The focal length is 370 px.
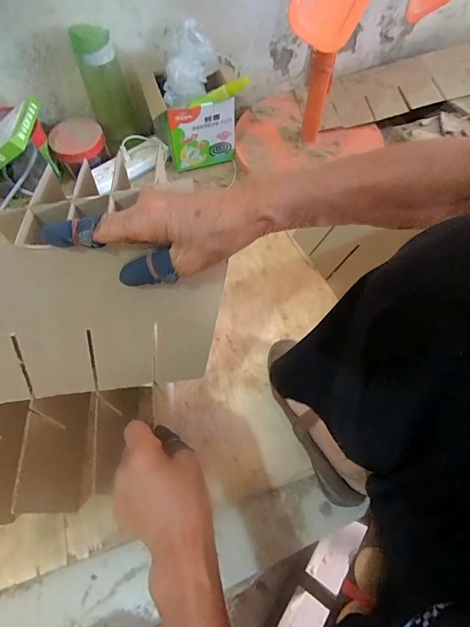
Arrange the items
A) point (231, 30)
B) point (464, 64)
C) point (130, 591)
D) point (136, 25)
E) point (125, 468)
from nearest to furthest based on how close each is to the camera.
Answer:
point (125, 468)
point (130, 591)
point (136, 25)
point (231, 30)
point (464, 64)

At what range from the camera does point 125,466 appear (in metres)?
0.31

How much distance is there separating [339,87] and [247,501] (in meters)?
0.87

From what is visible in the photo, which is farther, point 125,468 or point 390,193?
point 125,468

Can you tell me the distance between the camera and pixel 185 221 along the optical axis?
0.828 ft

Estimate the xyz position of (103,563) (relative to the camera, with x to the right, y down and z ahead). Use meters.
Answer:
(-0.167, 0.317, 0.478)

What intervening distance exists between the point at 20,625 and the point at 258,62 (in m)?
1.06

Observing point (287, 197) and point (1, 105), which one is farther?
point (1, 105)

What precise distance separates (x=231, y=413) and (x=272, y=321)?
0.537 ft

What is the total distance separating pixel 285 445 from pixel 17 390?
345 mm

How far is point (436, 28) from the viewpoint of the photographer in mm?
857

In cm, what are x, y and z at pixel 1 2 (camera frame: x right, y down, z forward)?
(-38.3, -51.0, 58.2)

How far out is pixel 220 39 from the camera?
31.07 inches

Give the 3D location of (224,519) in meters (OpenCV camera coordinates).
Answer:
(-0.014, 0.270, 0.492)

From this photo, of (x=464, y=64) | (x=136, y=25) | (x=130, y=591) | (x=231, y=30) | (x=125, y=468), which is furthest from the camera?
(x=464, y=64)

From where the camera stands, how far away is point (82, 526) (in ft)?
1.58

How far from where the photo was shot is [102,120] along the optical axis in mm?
722

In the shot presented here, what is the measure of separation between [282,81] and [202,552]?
914mm

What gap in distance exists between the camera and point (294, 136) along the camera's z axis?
2.544 ft

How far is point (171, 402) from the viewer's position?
535 millimetres

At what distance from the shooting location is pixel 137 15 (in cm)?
65.8

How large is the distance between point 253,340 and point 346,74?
2.315 ft

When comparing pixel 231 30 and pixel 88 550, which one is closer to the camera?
pixel 88 550
